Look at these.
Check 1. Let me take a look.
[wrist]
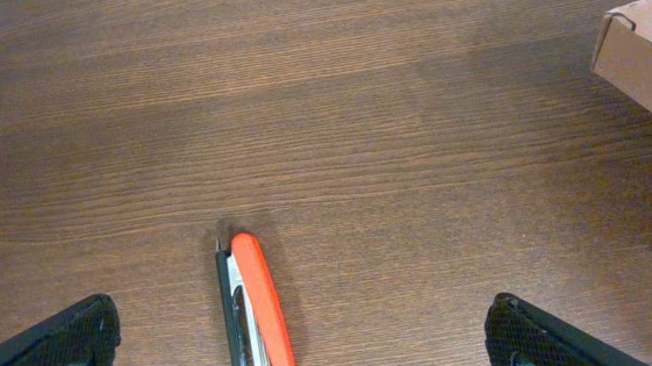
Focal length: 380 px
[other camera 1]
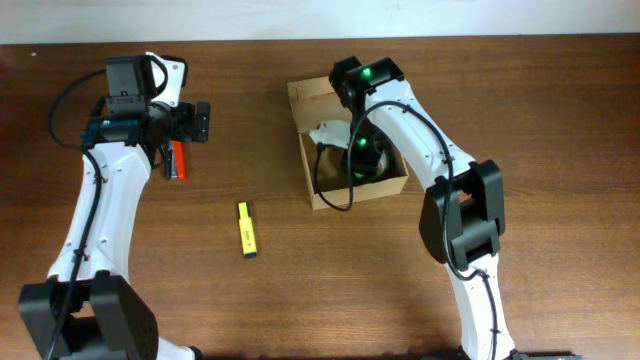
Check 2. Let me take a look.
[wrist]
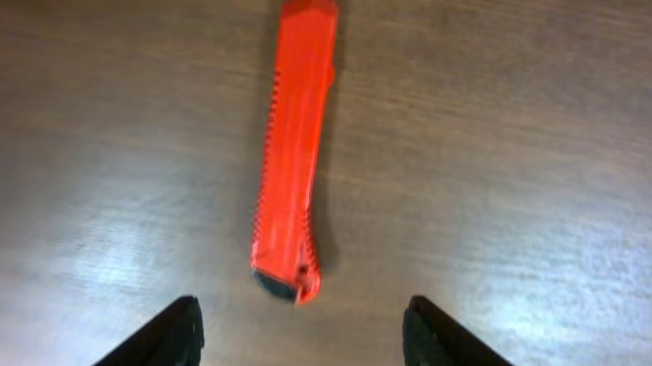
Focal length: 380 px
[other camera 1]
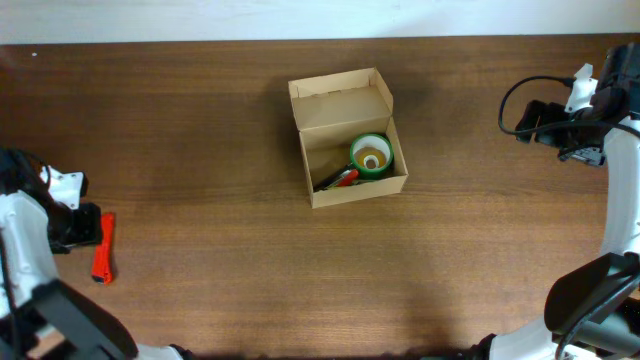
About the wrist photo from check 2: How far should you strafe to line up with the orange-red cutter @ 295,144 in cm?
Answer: left: 0.4 centimetres
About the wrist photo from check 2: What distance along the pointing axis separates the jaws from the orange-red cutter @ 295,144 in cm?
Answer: ~8.8 centimetres
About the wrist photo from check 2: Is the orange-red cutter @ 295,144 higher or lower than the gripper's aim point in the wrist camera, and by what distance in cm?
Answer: up: 1.2 centimetres
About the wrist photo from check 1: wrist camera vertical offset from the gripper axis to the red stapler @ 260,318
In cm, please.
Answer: down: 12.6 centimetres
